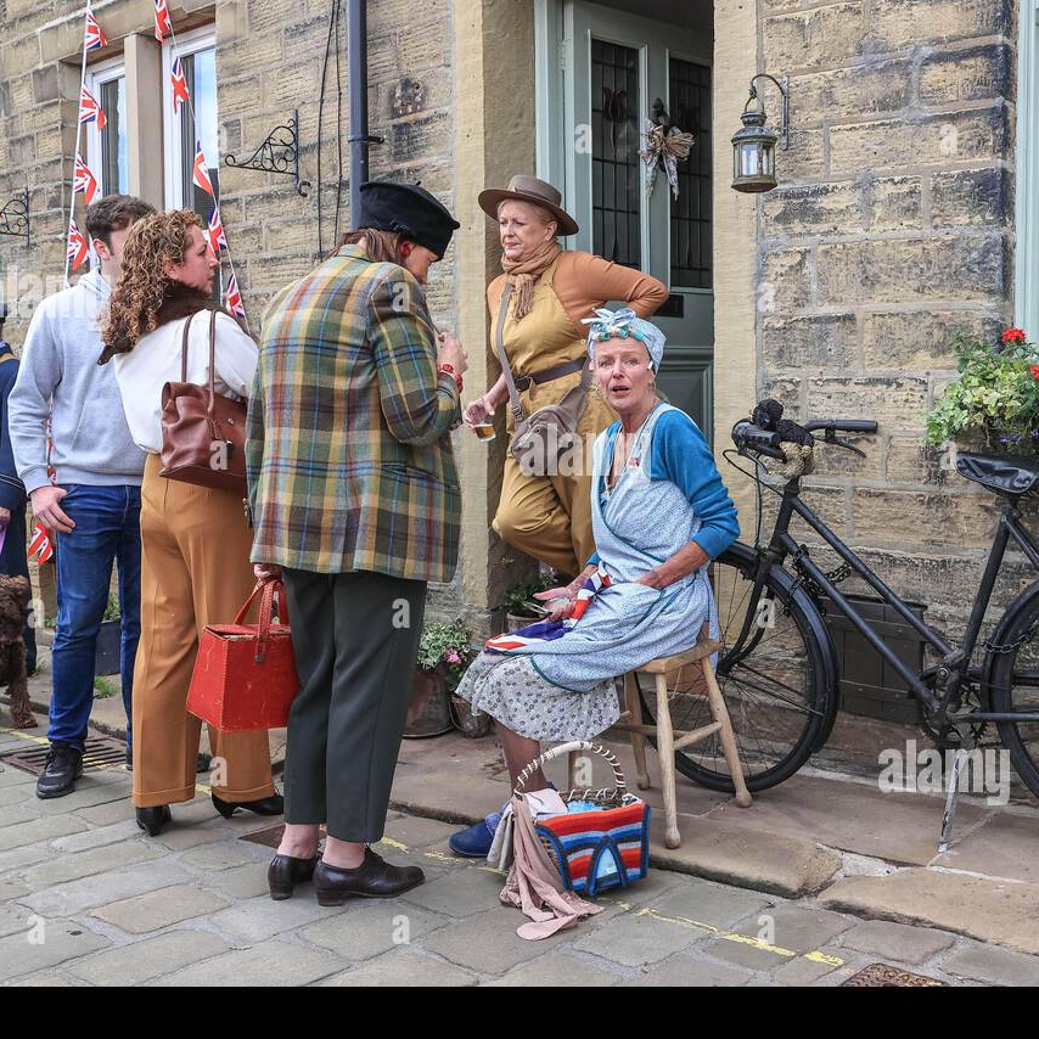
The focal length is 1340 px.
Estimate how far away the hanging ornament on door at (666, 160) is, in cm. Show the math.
Endpoints: (672, 125), (650, 194)
Physical size ≈ 34.9 cm
Size in pixels = √((672 - 650)² + (194 - 125)²) = 72 px
Distance = focal length × physical size / size in pixels = 1340 × 34.9 / 72 = 649.5 cm
